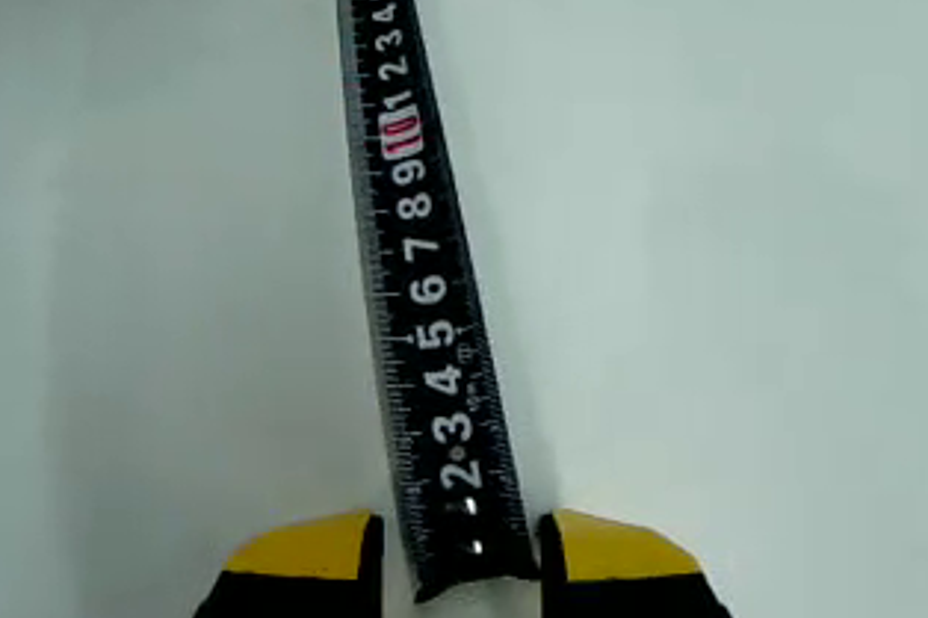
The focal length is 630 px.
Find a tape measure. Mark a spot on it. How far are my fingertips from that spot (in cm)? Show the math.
Where the fingertips would meet: at (487, 507), depth ≈ 12.5 cm
Tape measure: at (453, 468), depth ≈ 11.9 cm
Ahead = object depth - fingertip depth = 11.9 - 12.5 = -0.6 cm
Right of the fingertips ≈ -0.7 cm
Down from the fingertips ≈ -1.2 cm
Straight-line distance = sqrt(ahead^2 + right^2 + down^2) = sqrt((-0.6)^2 + (-0.7)^2 + (-1.2)^2) = 1.5 cm
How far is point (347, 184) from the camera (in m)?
0.16
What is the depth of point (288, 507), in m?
0.13
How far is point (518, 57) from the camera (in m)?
0.17
